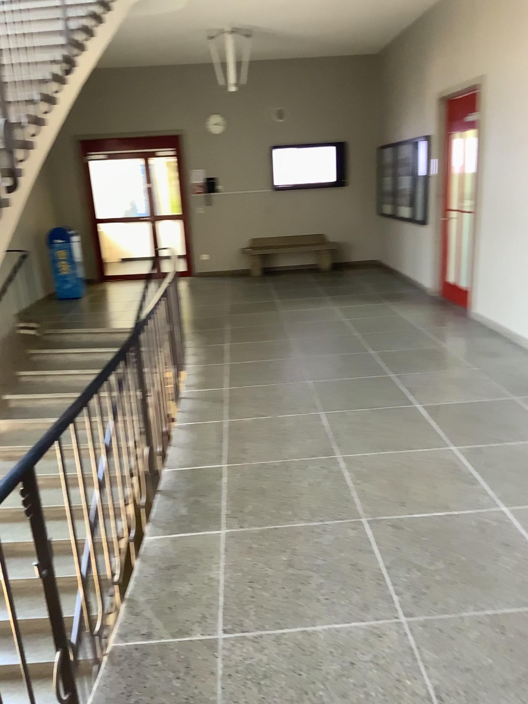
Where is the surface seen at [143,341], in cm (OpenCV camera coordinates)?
(-72, -2, 351)

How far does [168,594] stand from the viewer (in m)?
2.40

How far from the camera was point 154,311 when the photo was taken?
380cm

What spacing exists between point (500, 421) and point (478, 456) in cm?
58

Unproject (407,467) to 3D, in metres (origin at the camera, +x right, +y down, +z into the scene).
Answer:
(0.81, 0.69, 3.29)

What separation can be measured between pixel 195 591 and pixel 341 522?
79 centimetres

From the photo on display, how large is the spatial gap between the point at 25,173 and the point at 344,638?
9.76 ft

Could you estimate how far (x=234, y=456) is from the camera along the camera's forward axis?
357cm

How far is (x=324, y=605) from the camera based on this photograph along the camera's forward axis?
90.1 inches

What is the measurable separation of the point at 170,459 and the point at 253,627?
1.54 metres

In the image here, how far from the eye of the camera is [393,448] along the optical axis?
353 centimetres

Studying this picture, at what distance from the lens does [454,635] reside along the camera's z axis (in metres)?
2.10

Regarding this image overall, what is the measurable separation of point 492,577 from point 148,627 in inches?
54.5

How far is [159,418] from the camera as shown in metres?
3.43

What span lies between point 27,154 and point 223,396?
2144mm

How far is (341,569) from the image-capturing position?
97.9 inches

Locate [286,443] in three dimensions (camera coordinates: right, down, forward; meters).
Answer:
(0.15, 0.62, 3.70)

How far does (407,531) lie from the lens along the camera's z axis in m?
2.72
